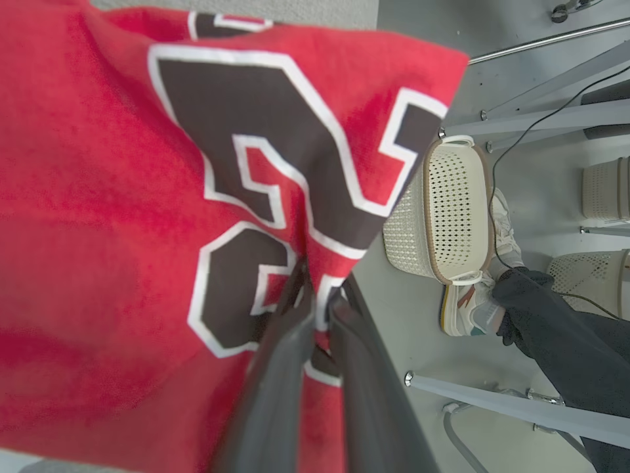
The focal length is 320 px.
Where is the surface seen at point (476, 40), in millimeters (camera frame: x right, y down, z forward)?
(569, -691, 1121)

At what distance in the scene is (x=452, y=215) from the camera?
0.875m

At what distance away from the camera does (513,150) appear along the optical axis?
1.243 m

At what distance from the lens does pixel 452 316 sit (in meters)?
1.072

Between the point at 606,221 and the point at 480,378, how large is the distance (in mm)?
950

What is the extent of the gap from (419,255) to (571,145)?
48.26 inches

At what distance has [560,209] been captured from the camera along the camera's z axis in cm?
145.5

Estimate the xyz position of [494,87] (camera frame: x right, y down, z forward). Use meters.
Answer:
(0.671, -0.558, 1.200)

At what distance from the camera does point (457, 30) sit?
106.4 centimetres

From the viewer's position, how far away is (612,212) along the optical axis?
1408mm

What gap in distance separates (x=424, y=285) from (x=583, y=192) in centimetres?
110.9

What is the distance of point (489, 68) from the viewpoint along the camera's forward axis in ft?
3.844

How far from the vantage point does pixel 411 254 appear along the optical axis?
0.886 metres

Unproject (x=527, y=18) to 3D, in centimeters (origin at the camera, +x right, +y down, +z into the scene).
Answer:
(89.1, -91.1, 131.7)

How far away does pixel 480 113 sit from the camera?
1.153 m
